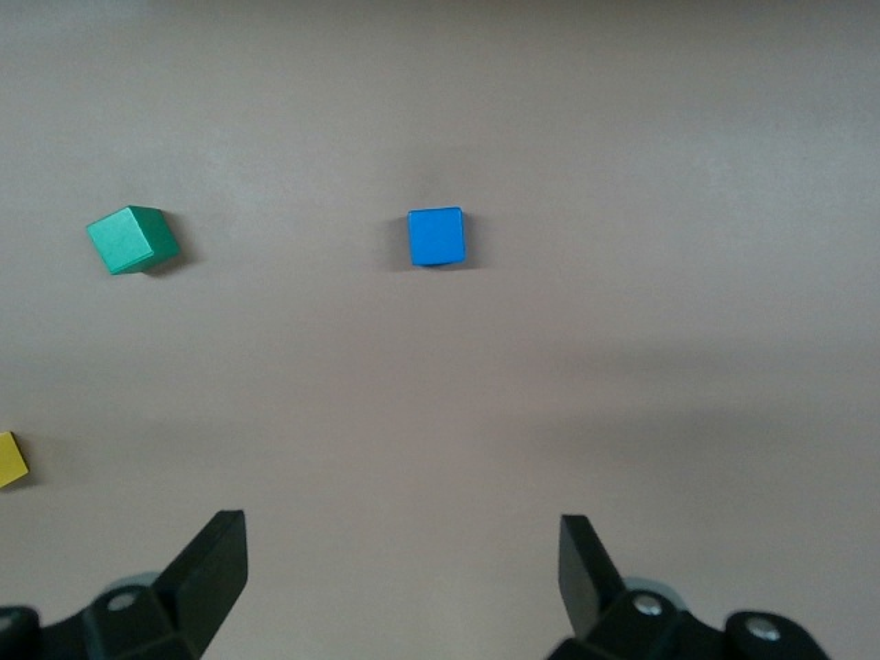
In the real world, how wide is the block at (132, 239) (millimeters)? 65
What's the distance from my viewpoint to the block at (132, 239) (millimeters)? 482
